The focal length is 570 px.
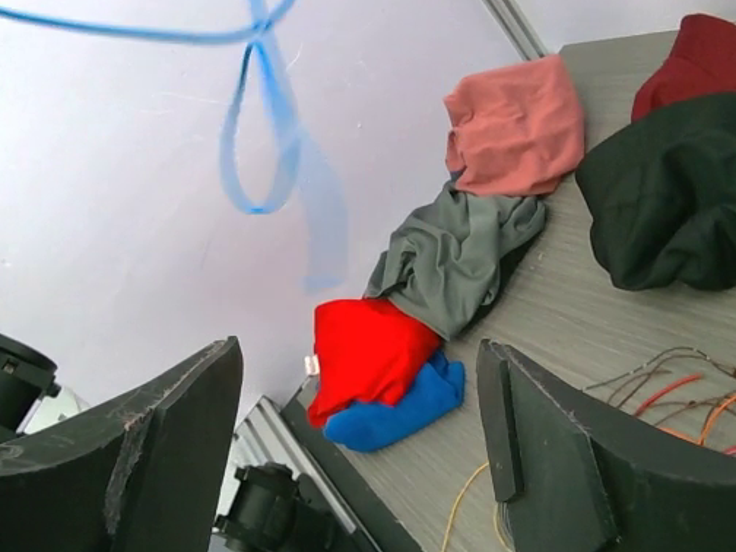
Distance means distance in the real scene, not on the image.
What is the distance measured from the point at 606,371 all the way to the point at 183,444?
0.493m

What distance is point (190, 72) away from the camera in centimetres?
74.5

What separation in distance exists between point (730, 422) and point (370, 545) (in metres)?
0.364

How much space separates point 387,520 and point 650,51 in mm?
676

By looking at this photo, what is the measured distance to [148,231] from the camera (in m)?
0.772

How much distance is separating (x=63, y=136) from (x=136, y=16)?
6.76 inches

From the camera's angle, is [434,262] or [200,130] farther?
[200,130]

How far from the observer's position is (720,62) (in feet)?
1.945

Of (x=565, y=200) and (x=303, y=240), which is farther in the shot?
(x=303, y=240)

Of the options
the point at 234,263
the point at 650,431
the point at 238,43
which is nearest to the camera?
the point at 650,431

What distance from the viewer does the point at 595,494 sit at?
0.078 m

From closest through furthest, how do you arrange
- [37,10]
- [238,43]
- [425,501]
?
1. [425,501]
2. [37,10]
3. [238,43]

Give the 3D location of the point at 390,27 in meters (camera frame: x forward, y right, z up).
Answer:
(0.848, 0.033, 0.368)

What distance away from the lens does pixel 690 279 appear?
0.469 meters

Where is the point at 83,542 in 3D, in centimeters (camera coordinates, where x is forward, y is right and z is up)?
(7.0, -3.5, -3.3)

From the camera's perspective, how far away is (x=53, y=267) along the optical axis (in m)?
0.732

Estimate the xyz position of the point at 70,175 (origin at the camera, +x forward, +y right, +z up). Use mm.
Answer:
(714, -371, 125)

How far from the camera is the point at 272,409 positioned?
0.873 m

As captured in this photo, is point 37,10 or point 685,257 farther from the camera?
point 37,10

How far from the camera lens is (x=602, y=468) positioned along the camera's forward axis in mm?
76

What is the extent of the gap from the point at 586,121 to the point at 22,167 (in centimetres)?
71.4

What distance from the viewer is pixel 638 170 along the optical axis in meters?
0.520

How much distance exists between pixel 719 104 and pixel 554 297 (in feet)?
0.780
